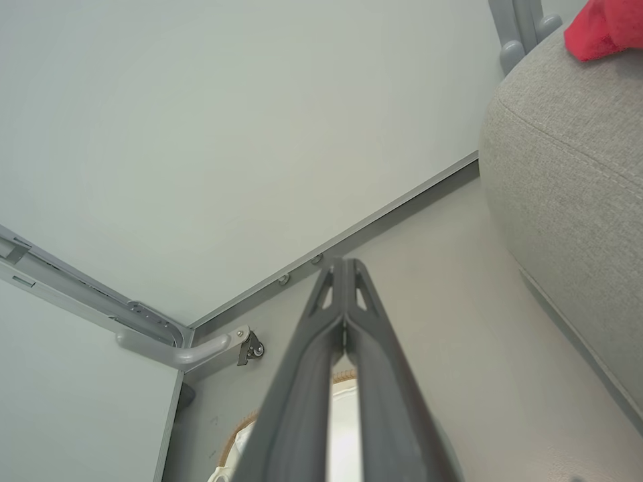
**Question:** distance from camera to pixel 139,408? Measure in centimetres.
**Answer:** 66.8cm

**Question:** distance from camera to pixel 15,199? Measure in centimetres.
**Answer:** 61.2cm

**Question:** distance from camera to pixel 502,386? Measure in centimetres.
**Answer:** 44.4cm

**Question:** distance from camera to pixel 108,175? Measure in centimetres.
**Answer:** 60.4cm

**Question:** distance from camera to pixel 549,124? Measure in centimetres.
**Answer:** 24.7cm

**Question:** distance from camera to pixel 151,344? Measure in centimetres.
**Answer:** 73.9cm

